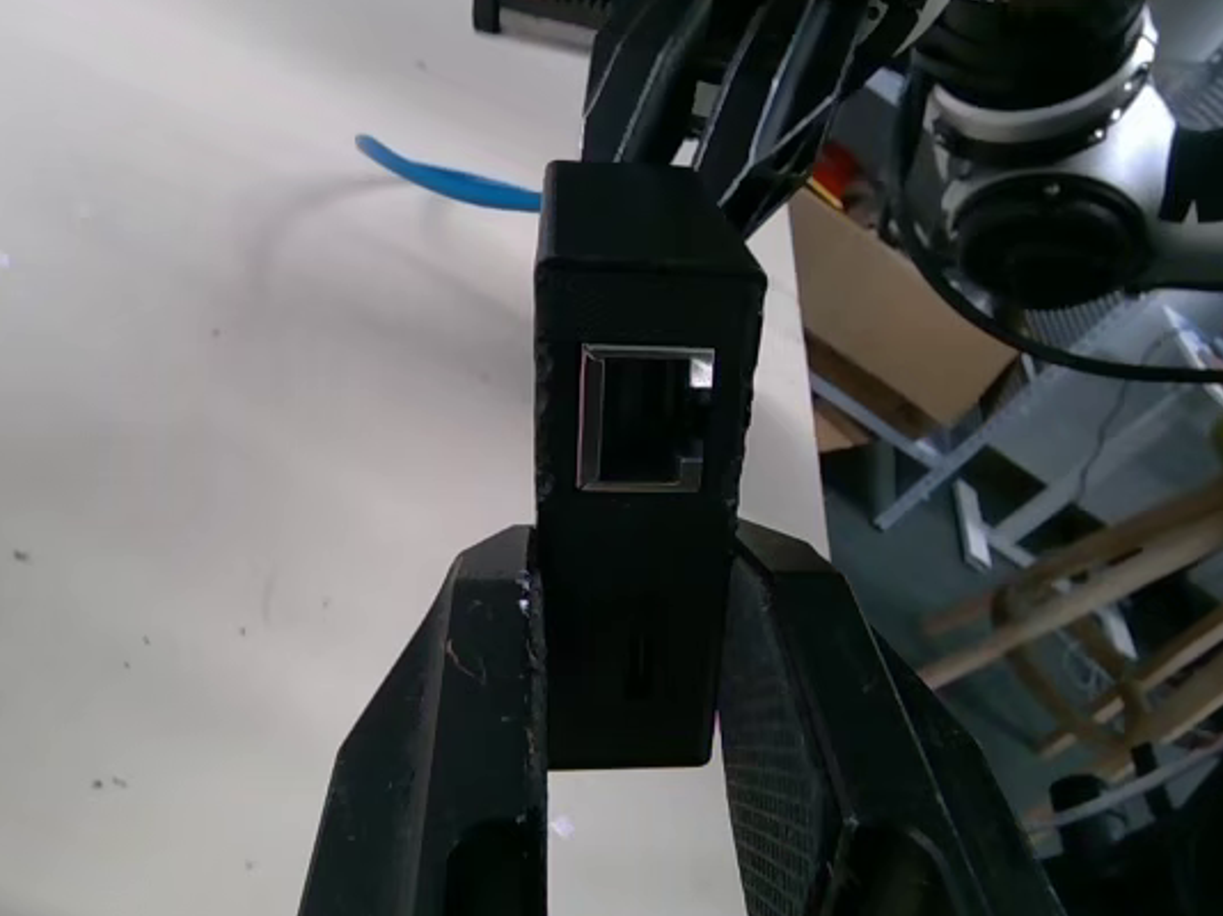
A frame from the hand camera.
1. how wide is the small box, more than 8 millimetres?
Yes
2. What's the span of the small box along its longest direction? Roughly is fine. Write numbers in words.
Sixty-nine millimetres
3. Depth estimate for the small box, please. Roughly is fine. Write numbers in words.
Eighty-nine millimetres
